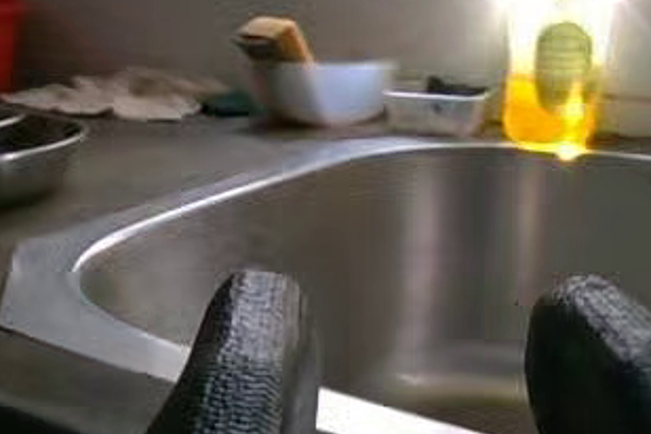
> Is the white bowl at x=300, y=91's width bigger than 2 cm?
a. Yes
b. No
a
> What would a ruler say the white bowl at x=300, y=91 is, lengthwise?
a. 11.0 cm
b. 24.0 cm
a
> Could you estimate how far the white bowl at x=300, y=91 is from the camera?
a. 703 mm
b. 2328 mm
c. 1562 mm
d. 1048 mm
a
